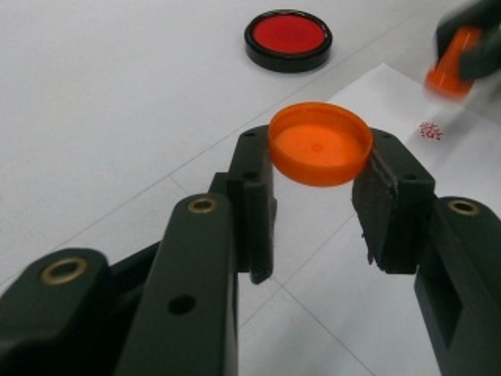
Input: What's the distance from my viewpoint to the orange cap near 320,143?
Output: 0.109 m.
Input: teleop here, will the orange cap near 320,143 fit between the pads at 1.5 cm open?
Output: No.
